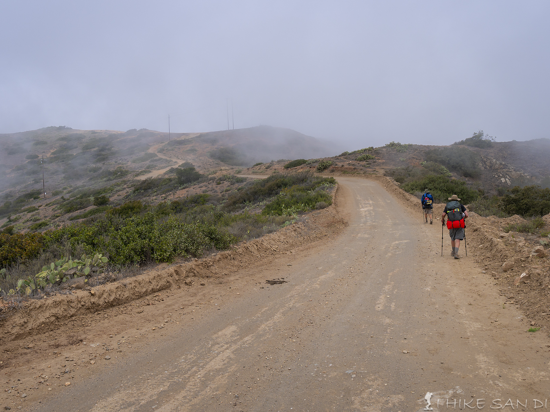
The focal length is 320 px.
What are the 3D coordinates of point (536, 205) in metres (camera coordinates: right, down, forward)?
(12.67, -0.01, 15.52)

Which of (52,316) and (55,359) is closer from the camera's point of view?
(55,359)

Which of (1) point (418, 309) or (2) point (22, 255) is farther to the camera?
(2) point (22, 255)

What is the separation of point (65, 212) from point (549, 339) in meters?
41.4

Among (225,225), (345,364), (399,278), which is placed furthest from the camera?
(225,225)

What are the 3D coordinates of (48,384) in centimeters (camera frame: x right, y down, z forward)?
(-254, 200, 360)

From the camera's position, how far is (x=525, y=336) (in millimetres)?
4297

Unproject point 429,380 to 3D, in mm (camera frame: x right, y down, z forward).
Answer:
(1662, 1876, 3443)

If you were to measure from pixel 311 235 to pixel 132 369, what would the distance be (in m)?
8.83

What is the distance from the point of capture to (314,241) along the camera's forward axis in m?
11.7

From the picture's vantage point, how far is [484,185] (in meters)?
34.7

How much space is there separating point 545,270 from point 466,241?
4507 millimetres

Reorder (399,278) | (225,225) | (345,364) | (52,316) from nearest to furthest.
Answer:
(345,364), (52,316), (399,278), (225,225)

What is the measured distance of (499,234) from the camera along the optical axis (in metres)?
9.46

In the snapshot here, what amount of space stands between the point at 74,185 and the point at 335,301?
206 feet

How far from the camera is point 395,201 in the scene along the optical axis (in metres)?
20.6

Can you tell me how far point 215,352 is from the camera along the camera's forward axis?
4216 millimetres

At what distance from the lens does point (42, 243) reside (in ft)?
27.1

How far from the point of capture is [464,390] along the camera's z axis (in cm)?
324

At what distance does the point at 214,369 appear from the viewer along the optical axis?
3.81 meters

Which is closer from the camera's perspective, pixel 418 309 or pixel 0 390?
pixel 0 390

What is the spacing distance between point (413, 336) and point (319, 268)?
3740mm

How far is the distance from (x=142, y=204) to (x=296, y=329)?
89.2 feet
